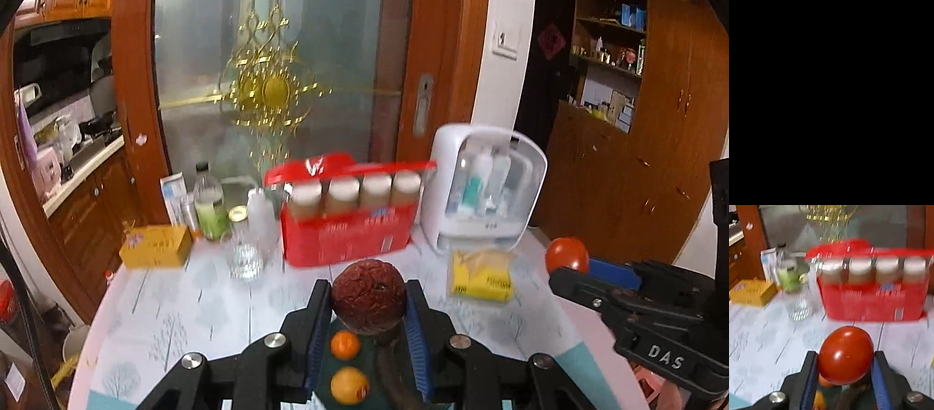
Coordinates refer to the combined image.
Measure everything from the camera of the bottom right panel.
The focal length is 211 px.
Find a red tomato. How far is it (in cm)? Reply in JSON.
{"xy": [846, 354], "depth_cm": 10.8}
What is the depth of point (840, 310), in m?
0.59
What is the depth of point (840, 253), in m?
0.50
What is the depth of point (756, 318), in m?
0.68
